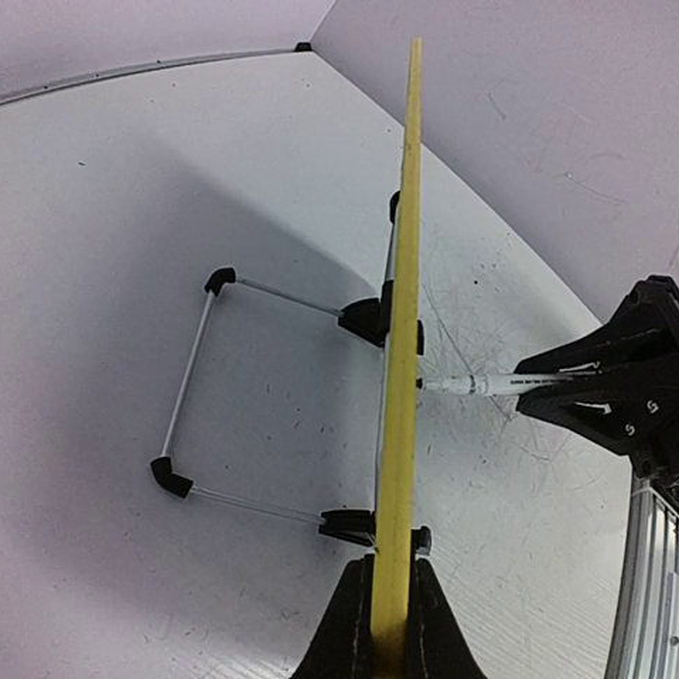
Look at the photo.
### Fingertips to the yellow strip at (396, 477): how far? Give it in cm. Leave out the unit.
3

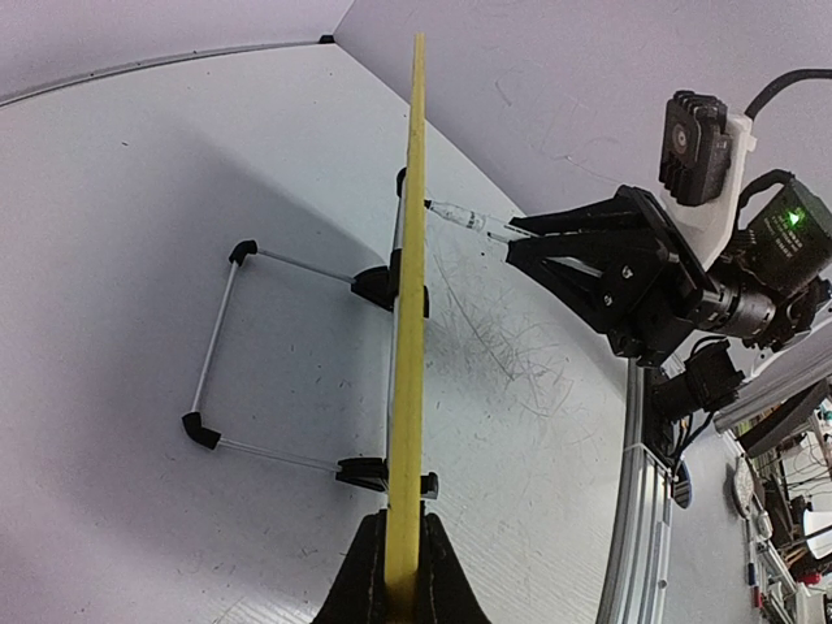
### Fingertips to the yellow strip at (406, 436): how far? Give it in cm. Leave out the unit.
3

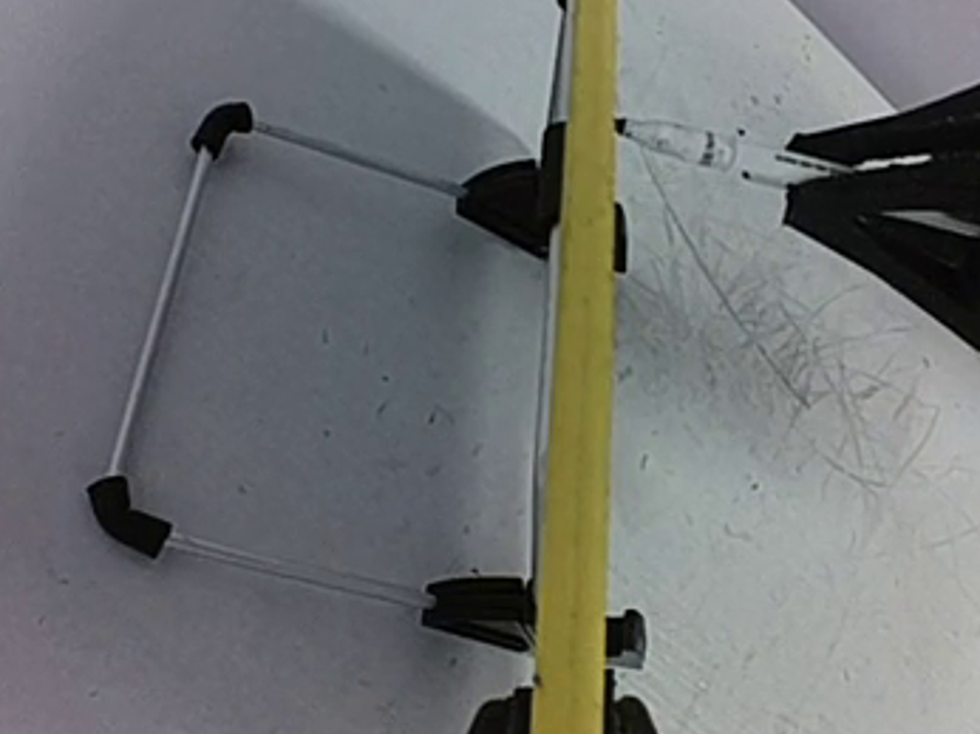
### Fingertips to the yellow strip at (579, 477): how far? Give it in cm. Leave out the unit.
3

